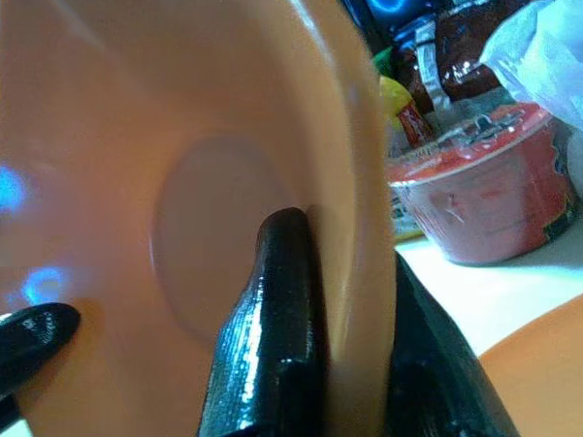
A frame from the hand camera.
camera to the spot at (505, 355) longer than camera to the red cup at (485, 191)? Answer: No
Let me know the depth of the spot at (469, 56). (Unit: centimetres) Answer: About 34.1 cm
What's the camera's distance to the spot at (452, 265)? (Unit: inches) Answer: About 12.8 in
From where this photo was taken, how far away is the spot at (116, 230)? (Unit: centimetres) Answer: About 18.2 cm
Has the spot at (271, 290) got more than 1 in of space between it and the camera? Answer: Yes
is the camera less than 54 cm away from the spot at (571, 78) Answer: Yes
